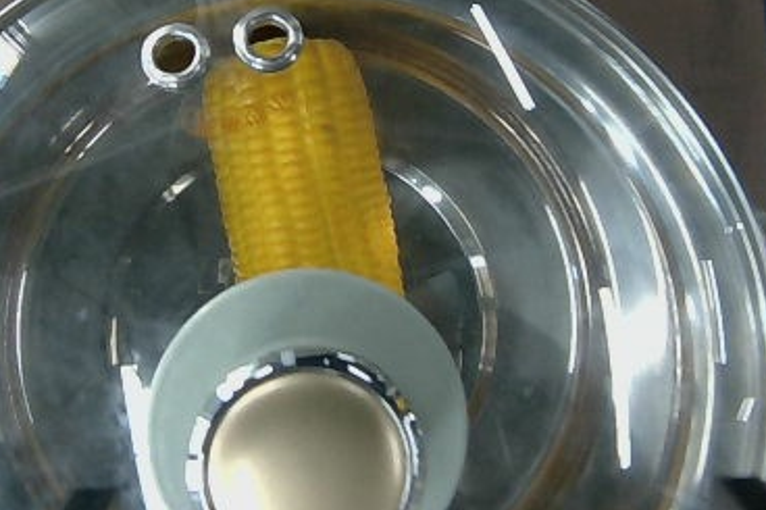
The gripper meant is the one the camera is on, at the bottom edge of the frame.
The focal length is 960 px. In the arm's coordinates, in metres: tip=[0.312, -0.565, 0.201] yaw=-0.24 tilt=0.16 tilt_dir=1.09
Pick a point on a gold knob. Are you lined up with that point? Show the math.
Gold knob: pixel (307, 475)
Going straight down, the gripper lands at: (398, 471)
Offset right in the picture ≈ -0.016 m
Offset up in the picture ≈ 0.000 m
Picture right, in the arm's axes = (cos(yaw), sin(yaw)) = (cos(-0.24), sin(-0.24)) = (0.971, -0.238)
Picture up, in the arm's axes = (-sin(yaw), cos(yaw)) = (0.238, 0.971)
Move = offset right × picture right + offset up × picture up = -0.016 × (0.971, -0.238) + 0.000 × (0.238, 0.971) = (-0.016, 0.004) m
New position = tip + move = (0.312, -0.565) + (-0.016, 0.004) = (0.296, -0.561) m
Distance to move = √((-0.016)² + 0.004²) = 0.016 m
Lined up (within 0.02 m)? 0.016 < 0.02, so yes
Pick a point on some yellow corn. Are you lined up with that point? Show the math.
Yellow corn: pixel (290, 167)
Going straight down, the gripper lands at: (398, 471)
Offset right in the picture ≈ -0.021 m
Offset up in the picture ≈ 0.060 m
Picture right, in the arm's axes = (cos(yaw), sin(yaw)) = (cos(-0.24), sin(-0.24)) = (0.971, -0.238)
Picture up, in the arm's axes = (-sin(yaw), cos(yaw)) = (0.238, 0.971)
Move = offset right × picture right + offset up × picture up = -0.021 × (0.971, -0.238) + 0.060 × (0.238, 0.971) = (-0.006, 0.063) m
New position = tip + move = (0.312, -0.565) + (-0.006, 0.063) = (0.306, -0.502) m
Distance to move = √((-0.006)² + 0.063²) = 0.063 m
Lined up (within 0.02 m)? 0.063 ≥ 0.02, so no
